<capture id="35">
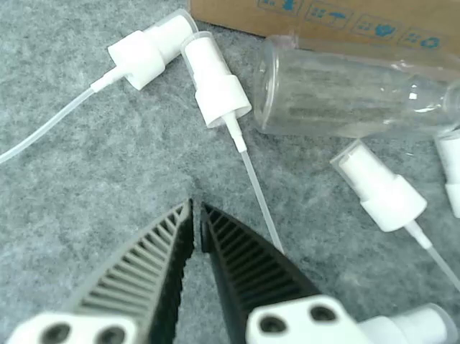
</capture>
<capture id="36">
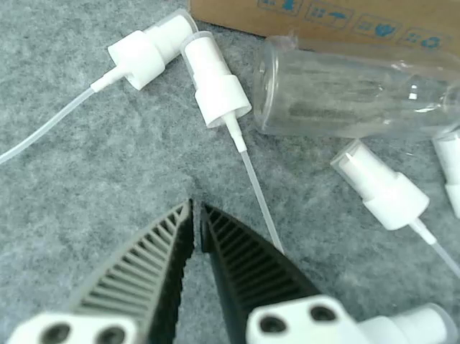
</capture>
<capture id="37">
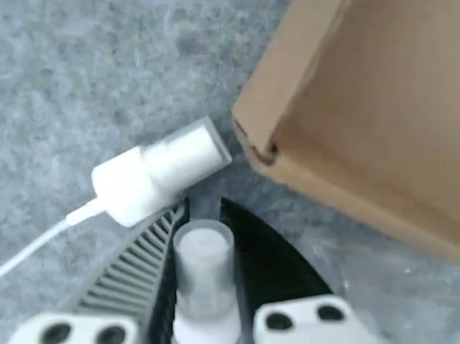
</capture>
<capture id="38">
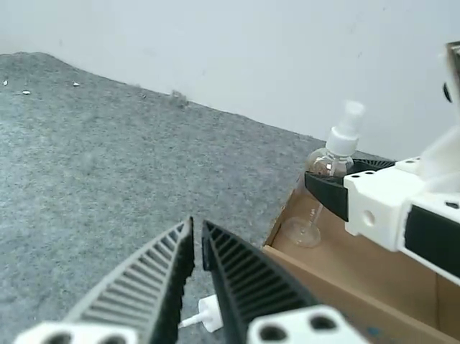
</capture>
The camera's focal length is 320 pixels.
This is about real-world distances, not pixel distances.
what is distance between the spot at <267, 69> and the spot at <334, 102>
11.6 centimetres
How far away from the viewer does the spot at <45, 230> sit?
29.4 centimetres
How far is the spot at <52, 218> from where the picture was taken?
30.6 centimetres
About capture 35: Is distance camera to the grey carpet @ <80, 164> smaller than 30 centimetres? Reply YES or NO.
YES
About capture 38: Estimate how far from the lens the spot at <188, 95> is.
57.0 centimetres
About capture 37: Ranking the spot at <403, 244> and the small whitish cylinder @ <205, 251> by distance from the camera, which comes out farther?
the spot at <403, 244>
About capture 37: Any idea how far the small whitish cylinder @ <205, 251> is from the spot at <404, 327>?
10.7 centimetres
